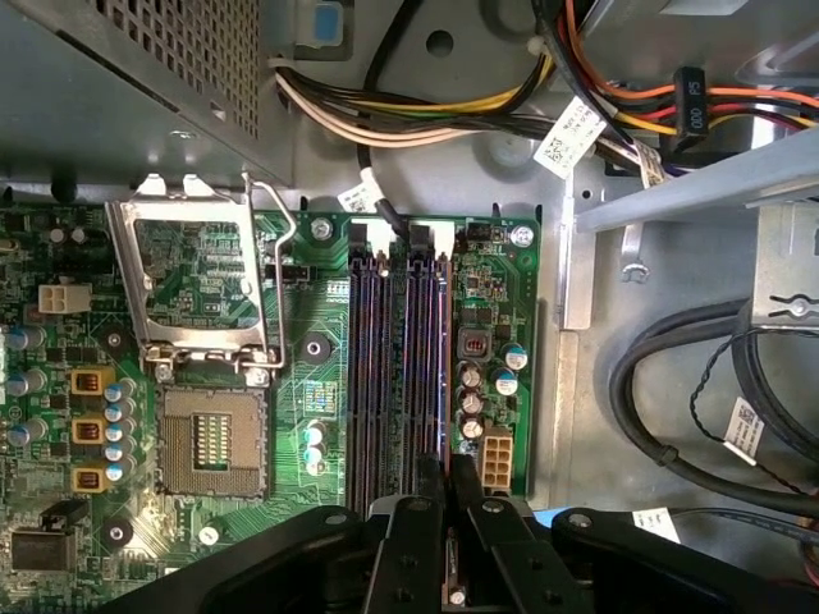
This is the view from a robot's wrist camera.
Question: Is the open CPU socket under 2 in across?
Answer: yes

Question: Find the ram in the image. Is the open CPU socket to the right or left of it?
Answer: left

